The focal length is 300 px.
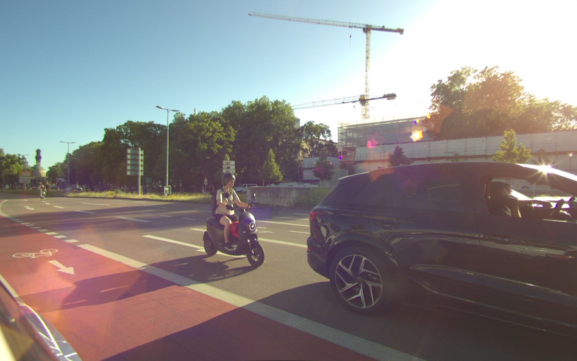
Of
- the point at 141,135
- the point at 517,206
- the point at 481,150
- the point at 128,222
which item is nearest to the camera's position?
the point at 517,206

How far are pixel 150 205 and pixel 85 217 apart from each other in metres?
7.87

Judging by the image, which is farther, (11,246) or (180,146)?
(180,146)

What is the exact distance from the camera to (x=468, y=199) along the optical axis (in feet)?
9.12

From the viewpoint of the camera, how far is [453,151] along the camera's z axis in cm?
4444

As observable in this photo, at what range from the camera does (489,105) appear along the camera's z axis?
1858 inches

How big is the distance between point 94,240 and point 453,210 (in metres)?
8.75

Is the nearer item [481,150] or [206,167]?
[481,150]

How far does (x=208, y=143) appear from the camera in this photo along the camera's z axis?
66.0 meters

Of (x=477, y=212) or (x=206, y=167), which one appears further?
(x=206, y=167)

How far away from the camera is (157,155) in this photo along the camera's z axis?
75299mm

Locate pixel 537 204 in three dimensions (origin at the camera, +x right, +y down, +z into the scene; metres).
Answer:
(3.02, 0.29, 3.57)

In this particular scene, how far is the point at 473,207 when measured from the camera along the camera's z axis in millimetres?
2644

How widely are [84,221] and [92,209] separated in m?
7.69

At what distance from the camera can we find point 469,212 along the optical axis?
2.81m

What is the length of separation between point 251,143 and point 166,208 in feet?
181

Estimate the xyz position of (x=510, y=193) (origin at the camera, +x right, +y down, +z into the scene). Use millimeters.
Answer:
(2540, 149, 3360)

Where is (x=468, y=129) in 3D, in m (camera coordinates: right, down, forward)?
(29.73, -7.86, 48.18)

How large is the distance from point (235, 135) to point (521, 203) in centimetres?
6864

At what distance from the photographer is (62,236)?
8.99 metres

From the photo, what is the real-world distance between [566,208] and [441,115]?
56.9 metres

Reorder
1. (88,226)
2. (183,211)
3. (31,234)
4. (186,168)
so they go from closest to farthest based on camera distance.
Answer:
1. (31,234)
2. (88,226)
3. (183,211)
4. (186,168)

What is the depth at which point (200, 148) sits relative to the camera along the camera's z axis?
58.8 metres
